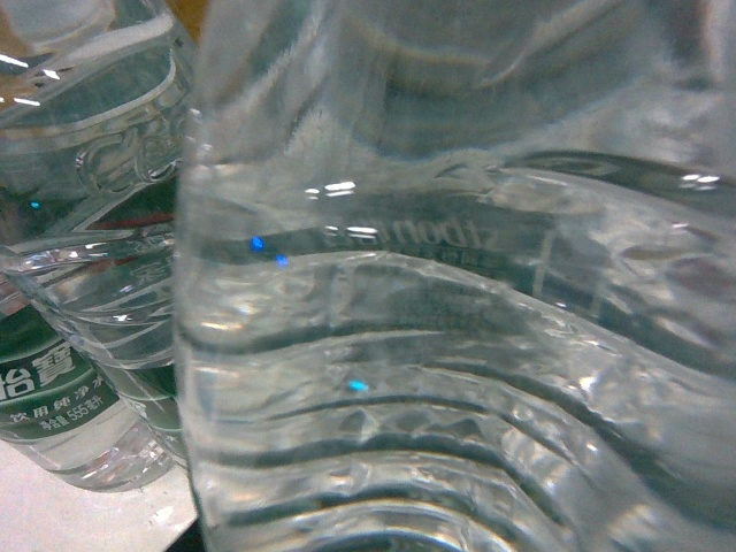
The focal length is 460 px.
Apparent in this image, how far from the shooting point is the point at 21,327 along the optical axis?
13.2cm

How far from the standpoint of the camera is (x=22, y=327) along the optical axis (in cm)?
13.2

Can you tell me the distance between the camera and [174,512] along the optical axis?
0.202m

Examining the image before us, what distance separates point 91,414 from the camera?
0.169 metres

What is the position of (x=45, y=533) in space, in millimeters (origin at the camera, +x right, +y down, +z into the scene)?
(-144, 107, 200)

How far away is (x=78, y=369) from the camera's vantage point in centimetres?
15.3

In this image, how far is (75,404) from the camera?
0.160 m

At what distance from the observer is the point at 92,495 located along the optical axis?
210mm

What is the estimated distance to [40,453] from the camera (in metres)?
0.173

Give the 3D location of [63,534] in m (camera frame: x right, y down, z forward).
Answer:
(-0.136, 0.107, 0.199)

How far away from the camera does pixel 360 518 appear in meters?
0.088
